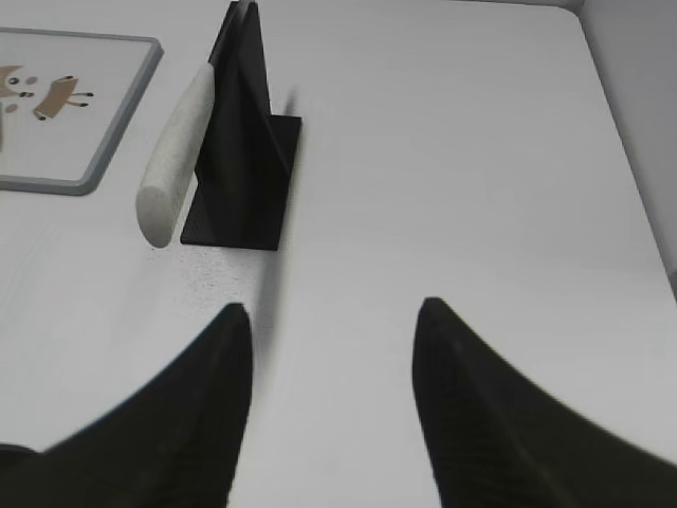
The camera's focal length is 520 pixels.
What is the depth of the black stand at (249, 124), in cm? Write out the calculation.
Real size ≈ 16.6 cm
Edges: (230, 246), (262, 47)
Apparent size = √((262 - 230)² + (246 - 47)²) = 202 px
Depth = focal length · real size / apparent size = 520 · 16.6 / 202 = 42.7 cm
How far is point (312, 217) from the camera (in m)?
0.432
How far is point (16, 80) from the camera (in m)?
0.525
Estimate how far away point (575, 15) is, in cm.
62.3
